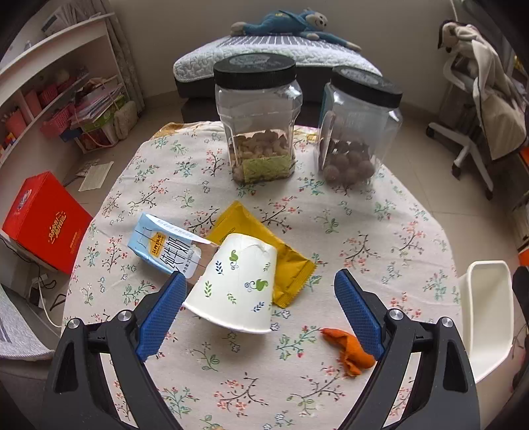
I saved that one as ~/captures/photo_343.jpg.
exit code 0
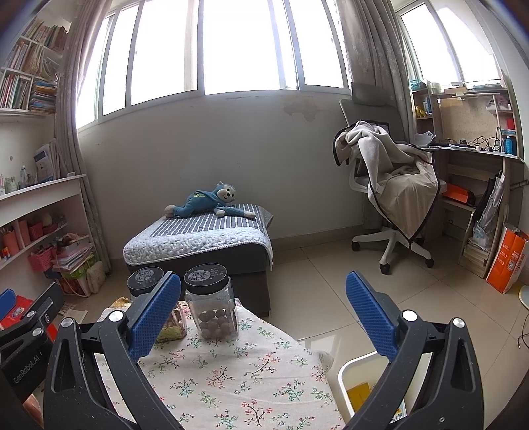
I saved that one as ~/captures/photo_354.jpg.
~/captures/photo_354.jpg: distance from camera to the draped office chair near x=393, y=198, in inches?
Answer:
30.7
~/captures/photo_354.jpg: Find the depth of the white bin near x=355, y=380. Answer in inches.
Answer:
17.1
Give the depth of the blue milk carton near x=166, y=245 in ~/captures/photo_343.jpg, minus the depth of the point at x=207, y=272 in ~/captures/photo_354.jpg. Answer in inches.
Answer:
-7.8
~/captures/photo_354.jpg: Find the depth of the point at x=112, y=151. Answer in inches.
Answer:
39.9
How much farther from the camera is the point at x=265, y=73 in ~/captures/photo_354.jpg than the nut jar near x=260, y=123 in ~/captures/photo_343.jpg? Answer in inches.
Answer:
35.7
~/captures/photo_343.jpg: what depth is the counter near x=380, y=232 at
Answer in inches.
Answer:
9.5
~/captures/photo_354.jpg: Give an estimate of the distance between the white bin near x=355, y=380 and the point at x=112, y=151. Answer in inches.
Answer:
66.2
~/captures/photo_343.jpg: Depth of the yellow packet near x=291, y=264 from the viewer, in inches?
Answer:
8.2
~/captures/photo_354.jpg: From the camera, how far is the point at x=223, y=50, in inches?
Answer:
39.5
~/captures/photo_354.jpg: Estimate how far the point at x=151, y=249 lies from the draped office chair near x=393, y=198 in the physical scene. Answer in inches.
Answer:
39.8
